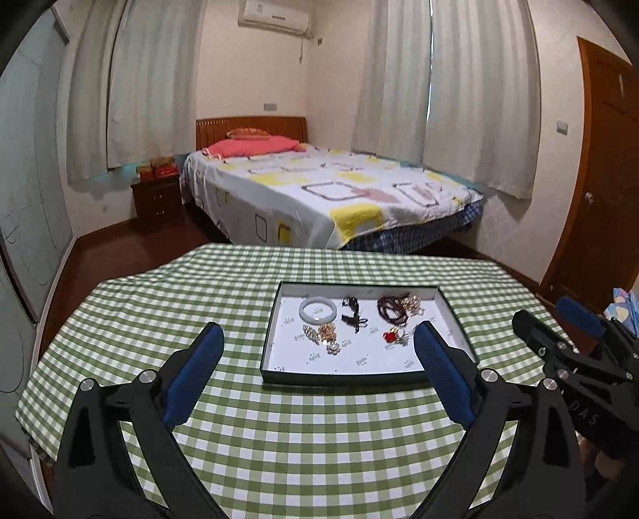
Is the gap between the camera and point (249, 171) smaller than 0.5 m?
no
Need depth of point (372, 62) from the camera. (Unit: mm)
1689 mm
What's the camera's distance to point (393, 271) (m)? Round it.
0.61 m
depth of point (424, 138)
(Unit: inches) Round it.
67 in
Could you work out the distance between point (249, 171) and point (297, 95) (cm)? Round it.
201 cm
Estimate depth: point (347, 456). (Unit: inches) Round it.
9 in
